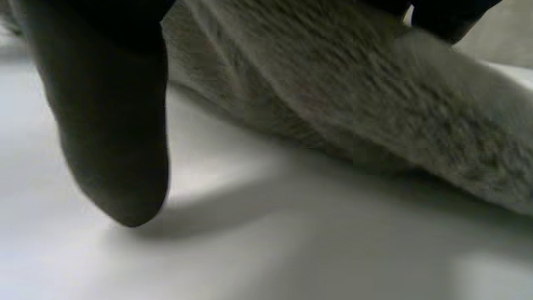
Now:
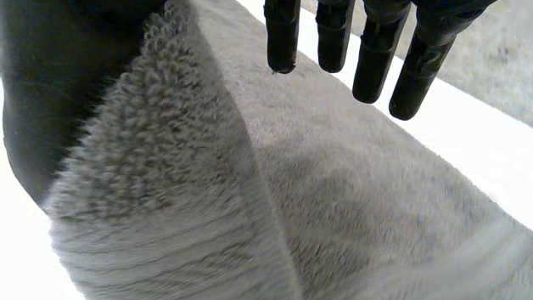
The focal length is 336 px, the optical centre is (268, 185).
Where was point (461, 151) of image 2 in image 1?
out of view
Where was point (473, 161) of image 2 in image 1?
out of view
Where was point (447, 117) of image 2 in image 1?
out of view
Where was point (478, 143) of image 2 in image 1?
out of view
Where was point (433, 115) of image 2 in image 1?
out of view
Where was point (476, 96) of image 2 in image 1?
out of view
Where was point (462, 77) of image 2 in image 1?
out of view
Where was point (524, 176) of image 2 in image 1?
out of view
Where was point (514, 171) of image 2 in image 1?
out of view
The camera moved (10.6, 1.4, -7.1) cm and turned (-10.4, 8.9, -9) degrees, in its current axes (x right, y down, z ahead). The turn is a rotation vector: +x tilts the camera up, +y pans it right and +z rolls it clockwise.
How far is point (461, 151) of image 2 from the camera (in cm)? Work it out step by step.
Same point in image 1: out of view, so can't triangulate
Estimated depth ≈ 34.7 cm
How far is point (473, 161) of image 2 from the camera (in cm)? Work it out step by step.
Same point in image 1: out of view, so can't triangulate
Estimated depth ≈ 33.8 cm
